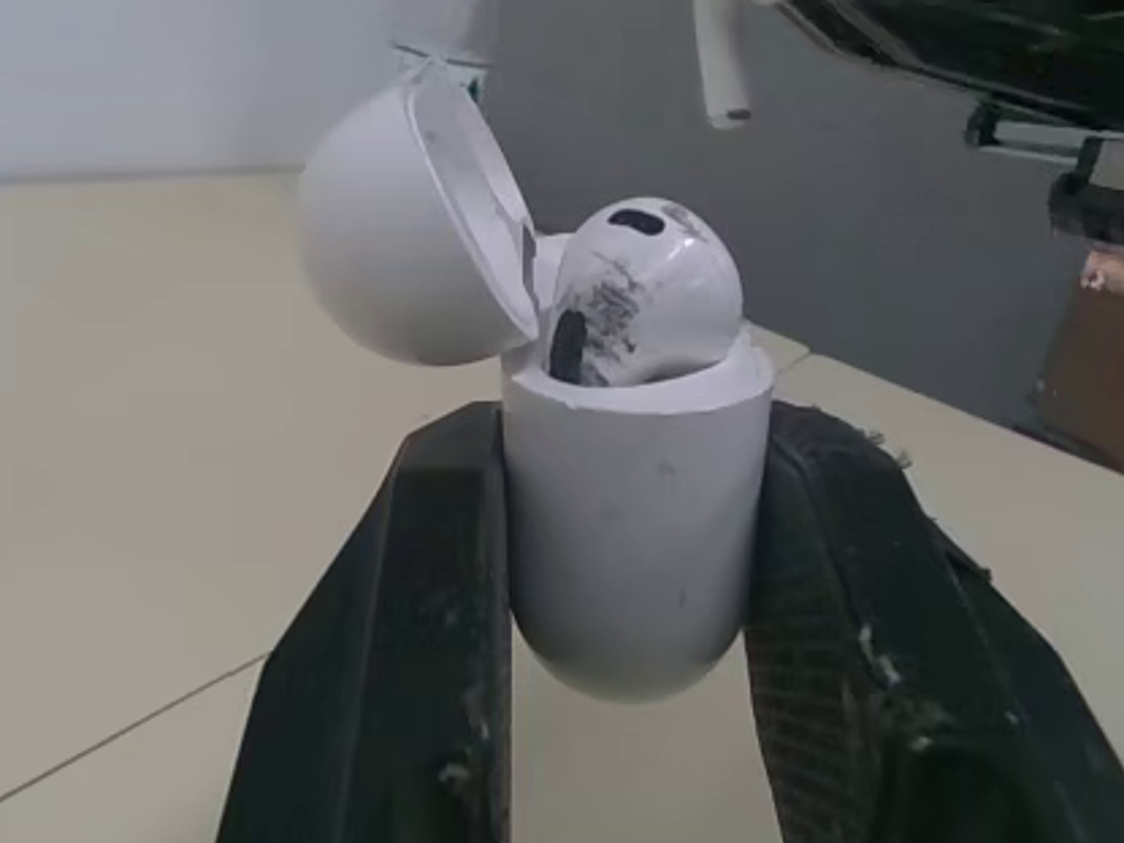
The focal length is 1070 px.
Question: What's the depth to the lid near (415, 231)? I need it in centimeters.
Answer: roughly 7.4 centimeters

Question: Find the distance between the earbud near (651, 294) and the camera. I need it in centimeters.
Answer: roughly 7.5 centimeters

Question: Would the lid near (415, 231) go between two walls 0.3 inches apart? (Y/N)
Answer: N

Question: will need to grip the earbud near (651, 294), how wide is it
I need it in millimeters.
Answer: roughly 13 millimeters

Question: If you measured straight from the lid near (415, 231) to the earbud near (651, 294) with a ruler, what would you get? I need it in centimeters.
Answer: roughly 1.7 centimeters

